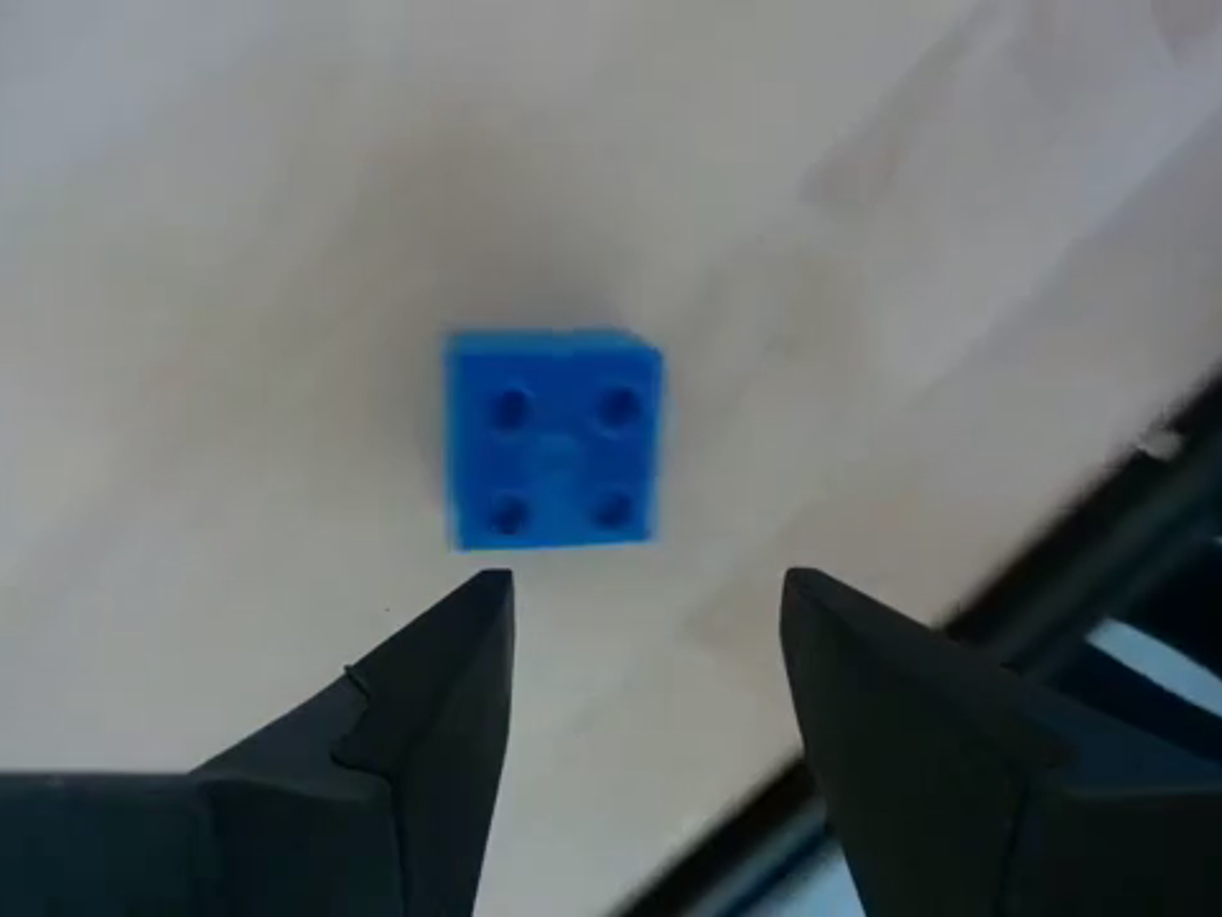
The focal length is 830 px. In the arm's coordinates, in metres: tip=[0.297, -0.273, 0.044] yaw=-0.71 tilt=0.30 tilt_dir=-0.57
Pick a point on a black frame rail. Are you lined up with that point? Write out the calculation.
Black frame rail: pixel (1164, 513)
Spot straight below the gripper: (574, 539)
Offset right in the picture ≈ 0.137 m
Offset up in the picture ≈ -0.013 m (measured in the arm's xy plane; from this camera angle, the point appears above the landing spot)
Picture right, in the arm's axes = (cos(yaw), sin(yaw)) = (cos(-0.71), sin(-0.71)) = (0.758, -0.652)
Picture up, in the arm's axes = (-sin(yaw), cos(yaw)) = (0.652, 0.758)
Move = offset right × picture right + offset up × picture up = 0.137 × (0.758, -0.652) + (-0.013) × (0.652, 0.758) = (0.095, -0.099) m
New position = tip + move = (0.297, -0.273) + (0.095, -0.099) = (0.392, -0.372) m
Length of the move = √(0.095² + (-0.099)²) = 0.137 m
Lined up (within 0.02 m)? 0.137 ≥ 0.02, so no
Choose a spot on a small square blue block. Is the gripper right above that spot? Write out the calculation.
Small square blue block: pixel (553, 441)
Spot straight below the gripper: (574, 539)
Offset right in the picture ≈ -0.003 m
Offset up in the picture ≈ 0.016 m
Picture right, in the arm's axes = (cos(yaw), sin(yaw)) = (cos(-0.71), sin(-0.71)) = (0.758, -0.652)
Picture up, in the arm's axes = (-sin(yaw), cos(yaw)) = (0.652, 0.758)
Move = offset right × picture right + offset up × picture up = -0.003 × (0.758, -0.652) + 0.016 × (0.652, 0.758) = (0.008, 0.014) m
New position = tip + move = (0.297, -0.273) + (0.008, 0.014) = (0.305, -0.259) m
Length of the move = √(0.008² + 0.014²) = 0.016 m
Lined up (within 0.02 m)? 0.016 < 0.02, so yes
